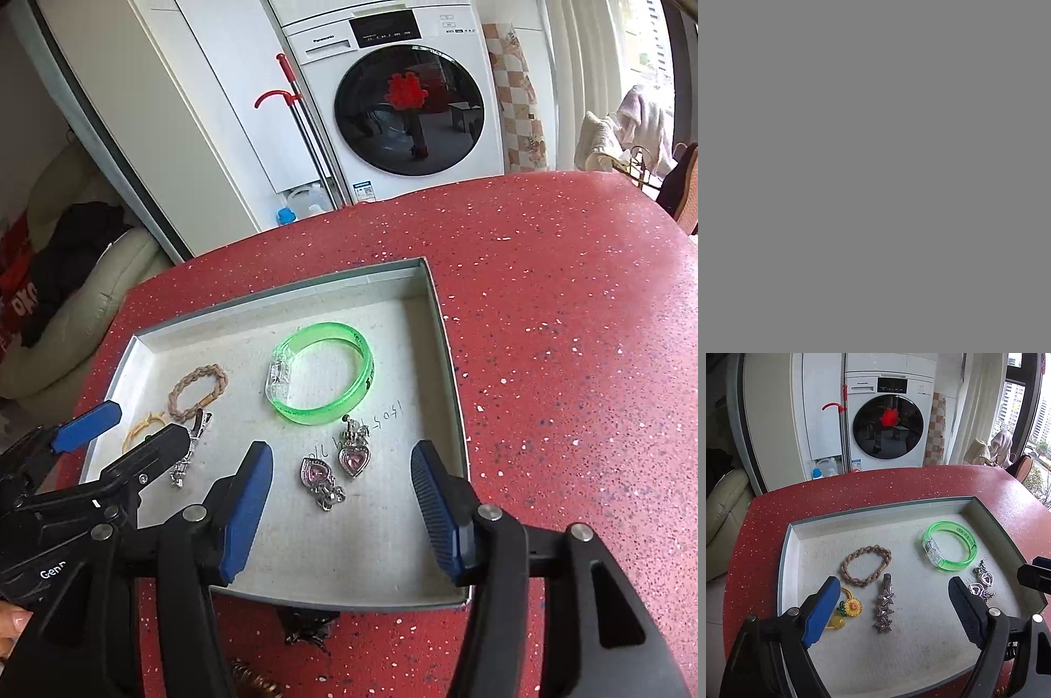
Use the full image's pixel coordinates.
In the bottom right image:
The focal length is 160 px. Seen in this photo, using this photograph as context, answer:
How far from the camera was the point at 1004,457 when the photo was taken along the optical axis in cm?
63.6

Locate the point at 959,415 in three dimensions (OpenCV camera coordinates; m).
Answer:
(0.681, -0.984, 1.069)

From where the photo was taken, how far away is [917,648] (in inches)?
4.80

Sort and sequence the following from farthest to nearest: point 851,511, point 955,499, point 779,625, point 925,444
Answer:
point 925,444 → point 955,499 → point 851,511 → point 779,625

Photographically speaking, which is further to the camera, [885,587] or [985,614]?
[885,587]

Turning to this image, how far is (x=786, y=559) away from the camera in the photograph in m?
0.168

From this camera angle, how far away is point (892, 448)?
1.092m

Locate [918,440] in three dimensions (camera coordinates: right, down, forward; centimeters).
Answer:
(28.3, -63.7, 108.3)

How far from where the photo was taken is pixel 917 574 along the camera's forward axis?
0.179 m

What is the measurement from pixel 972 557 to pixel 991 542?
65 mm

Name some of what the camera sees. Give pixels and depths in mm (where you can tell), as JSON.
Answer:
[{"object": "cream sofa", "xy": [709, 523]}, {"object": "braided beige band", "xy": [866, 565]}, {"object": "grey tray", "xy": [882, 508], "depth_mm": 218}, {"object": "washing machine", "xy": [889, 422], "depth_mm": 948}, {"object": "yellow flower hair tie", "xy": [850, 609]}, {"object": "green bangle", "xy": [949, 549]}]

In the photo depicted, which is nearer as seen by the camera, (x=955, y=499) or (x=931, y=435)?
(x=955, y=499)

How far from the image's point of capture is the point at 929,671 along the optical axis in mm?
104

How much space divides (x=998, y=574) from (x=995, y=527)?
0.071 meters

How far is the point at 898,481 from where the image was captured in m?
0.328

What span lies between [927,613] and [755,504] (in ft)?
1.281

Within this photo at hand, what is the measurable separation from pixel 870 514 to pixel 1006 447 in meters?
0.883

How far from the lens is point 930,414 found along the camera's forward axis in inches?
38.60
